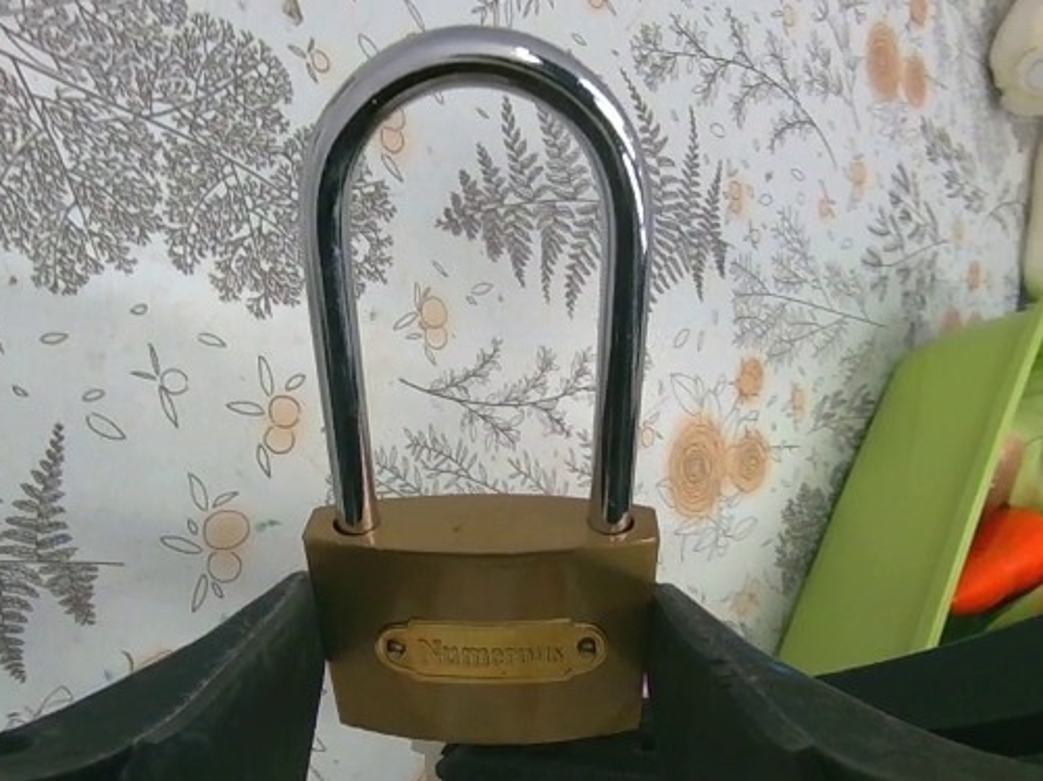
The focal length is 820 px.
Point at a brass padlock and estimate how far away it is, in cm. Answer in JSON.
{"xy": [481, 619], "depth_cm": 13.4}
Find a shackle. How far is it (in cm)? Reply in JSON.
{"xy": [450, 57], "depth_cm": 9.9}
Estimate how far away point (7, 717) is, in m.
0.19
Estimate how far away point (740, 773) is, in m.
0.09
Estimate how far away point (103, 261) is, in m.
0.20
